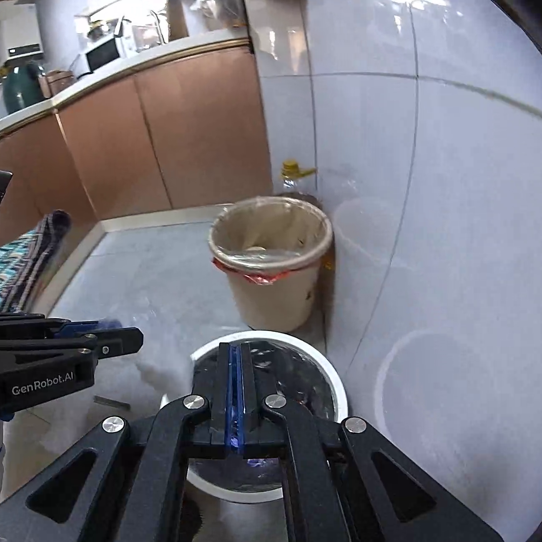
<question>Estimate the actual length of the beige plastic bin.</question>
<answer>337 mm.</answer>
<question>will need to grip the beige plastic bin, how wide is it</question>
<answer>237 mm.</answer>
